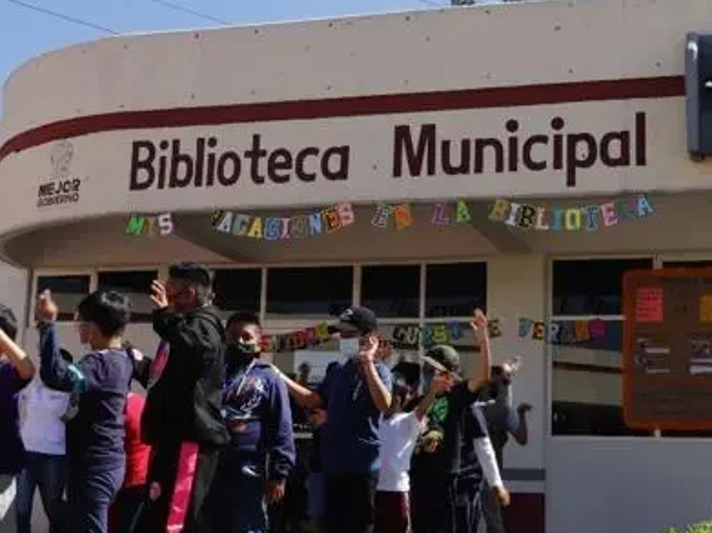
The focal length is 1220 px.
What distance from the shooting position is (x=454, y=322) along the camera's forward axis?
1149cm

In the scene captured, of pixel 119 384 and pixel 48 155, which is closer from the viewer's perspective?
pixel 119 384

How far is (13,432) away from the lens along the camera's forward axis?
579cm

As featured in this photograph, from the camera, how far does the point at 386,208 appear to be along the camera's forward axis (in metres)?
10.3

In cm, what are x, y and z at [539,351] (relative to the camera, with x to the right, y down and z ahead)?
(170, 79, 1127)

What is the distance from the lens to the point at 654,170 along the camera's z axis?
9.47 metres

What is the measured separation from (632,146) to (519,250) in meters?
2.03

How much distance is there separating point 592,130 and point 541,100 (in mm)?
498

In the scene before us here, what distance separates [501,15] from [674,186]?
2.09 metres

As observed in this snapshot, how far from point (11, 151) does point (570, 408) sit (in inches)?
234

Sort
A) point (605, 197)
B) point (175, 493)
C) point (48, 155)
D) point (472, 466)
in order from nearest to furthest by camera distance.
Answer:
point (175, 493) < point (472, 466) < point (605, 197) < point (48, 155)

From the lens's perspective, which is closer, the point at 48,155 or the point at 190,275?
the point at 190,275

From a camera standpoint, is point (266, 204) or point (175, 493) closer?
point (175, 493)

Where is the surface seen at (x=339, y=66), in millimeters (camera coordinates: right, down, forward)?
(-139, -1727, 10468)

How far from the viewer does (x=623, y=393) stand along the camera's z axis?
36.2 ft

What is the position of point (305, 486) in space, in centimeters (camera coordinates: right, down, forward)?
(-48, 210, 1173)

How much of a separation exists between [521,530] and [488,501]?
547 mm

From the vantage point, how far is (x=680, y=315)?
10960 mm

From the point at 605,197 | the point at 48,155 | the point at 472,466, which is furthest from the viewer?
the point at 48,155

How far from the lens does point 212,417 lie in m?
5.88

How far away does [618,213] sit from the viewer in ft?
31.7

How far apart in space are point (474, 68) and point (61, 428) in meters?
4.38

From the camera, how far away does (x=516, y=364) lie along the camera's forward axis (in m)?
9.30
